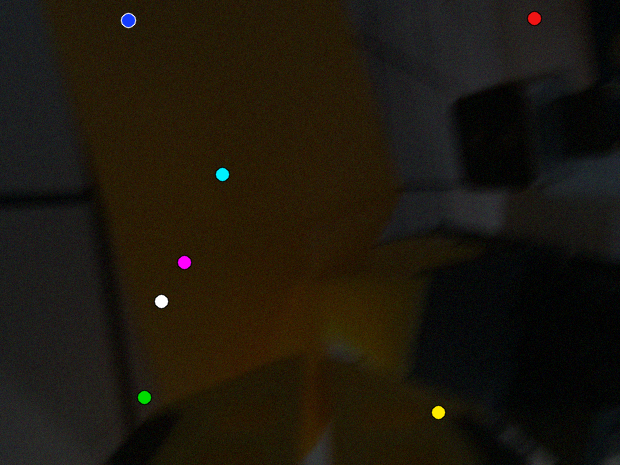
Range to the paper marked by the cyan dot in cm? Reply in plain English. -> The depth at the paper marked by the cyan dot is 14.7 cm.
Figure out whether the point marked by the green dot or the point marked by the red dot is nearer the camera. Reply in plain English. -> Depth-wise, of the point marked by the red dot and the point marked by the green dot, the nearer is the point marked by the green dot.
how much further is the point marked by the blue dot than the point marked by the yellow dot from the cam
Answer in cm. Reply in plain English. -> Relative to the camera, the point marked by the blue dot is deeper than the point marked by the yellow dot by 6.3 cm.
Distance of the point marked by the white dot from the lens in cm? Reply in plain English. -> The distance from the camera to the point marked by the white dot is 13.1 cm.
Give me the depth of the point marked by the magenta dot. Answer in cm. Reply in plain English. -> The depth of the point marked by the magenta dot is 13.7 cm.
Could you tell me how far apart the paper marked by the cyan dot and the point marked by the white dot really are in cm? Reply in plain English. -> Measured point to point, the paper marked by the cyan dot and the point marked by the white dot are 5.2 cm apart.
